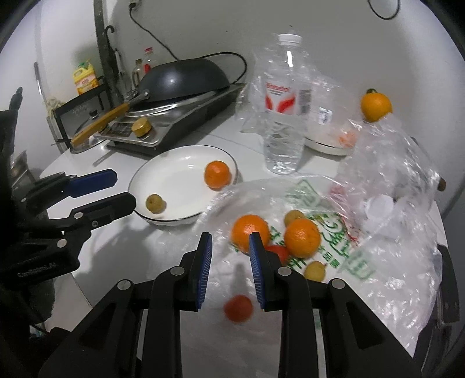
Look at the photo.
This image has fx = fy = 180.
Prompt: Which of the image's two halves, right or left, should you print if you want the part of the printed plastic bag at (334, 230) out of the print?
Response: left

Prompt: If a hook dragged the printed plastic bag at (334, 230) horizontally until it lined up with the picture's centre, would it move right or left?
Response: left

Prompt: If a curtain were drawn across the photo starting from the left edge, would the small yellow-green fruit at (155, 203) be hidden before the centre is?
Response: yes

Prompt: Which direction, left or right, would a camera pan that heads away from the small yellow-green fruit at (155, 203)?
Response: right

